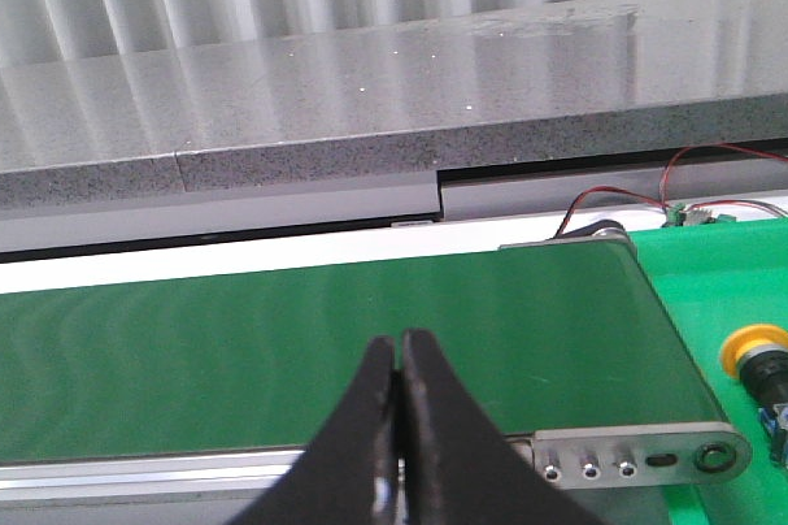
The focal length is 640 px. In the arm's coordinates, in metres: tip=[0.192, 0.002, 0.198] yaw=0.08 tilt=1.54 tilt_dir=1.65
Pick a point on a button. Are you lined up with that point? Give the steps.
Button: pixel (770, 371)
Where the gripper would land if it went straight down: below the image
Error right in the image ≈ 0.168 m
Error up in the image ≈ 0.178 m
Image right, in the arm's axes = (cos(yaw), sin(yaw)) = (cos(0.08), sin(0.08)) = (0.997, 0.080)
Image up, in the arm's axes = (-sin(yaw), cos(yaw)) = (-0.080, 0.997)
Move = error right × image right + error up × image up = 0.168 × (0.997, 0.080) + 0.178 × (-0.080, 0.997) = (0.153, 0.191) m
Target = tip + move = (0.192, 0.002) + (0.153, 0.191) = (0.345, 0.193) m
Distance to move = √(0.153² + 0.191²) = 0.245 m
Lined up (within 0.02 m)? 0.245 ≥ 0.02, so no
